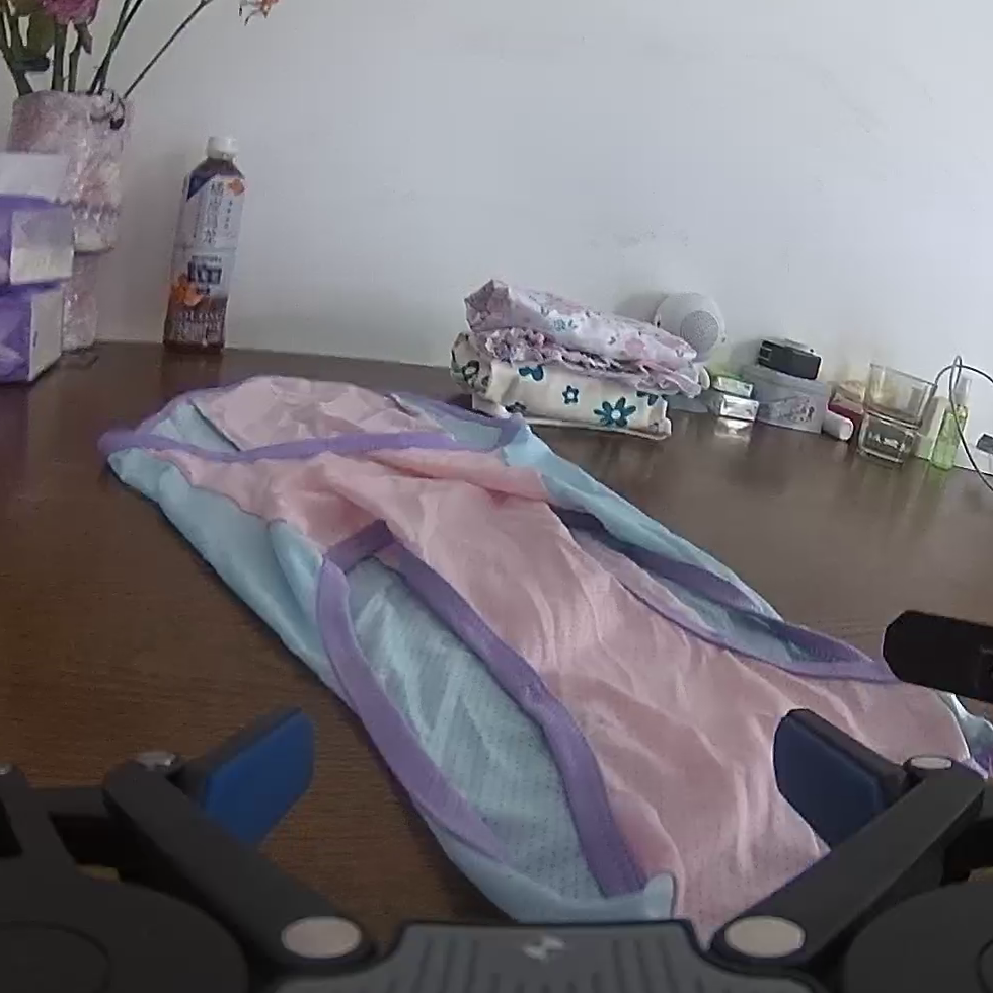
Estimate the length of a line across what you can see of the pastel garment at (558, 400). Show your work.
True size ≈ 19.9 cm
Edge pixels: (451, 366), (667, 435)
Size in the image = √((667 − 451)² + (435 − 366)²) = 227 px
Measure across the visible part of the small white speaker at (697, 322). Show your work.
True size ≈ 8.3 cm
Edge pixels: (666, 297), (723, 343)
Size in the image = √((723 − 666)² + (343 − 297)²) = 73 px
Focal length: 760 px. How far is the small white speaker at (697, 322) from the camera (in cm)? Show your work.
Distance from the camera = focal length × true size / size in the image = 760 × 8.3 / 73 = 86.4 cm
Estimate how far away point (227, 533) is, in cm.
28.9
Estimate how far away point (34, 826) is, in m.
0.068
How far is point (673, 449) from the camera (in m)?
0.640
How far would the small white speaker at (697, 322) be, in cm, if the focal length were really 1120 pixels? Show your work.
Distance from the camera = focal length × true size / size in the image = 1120 × 8.3 / 73 = 127.3 cm
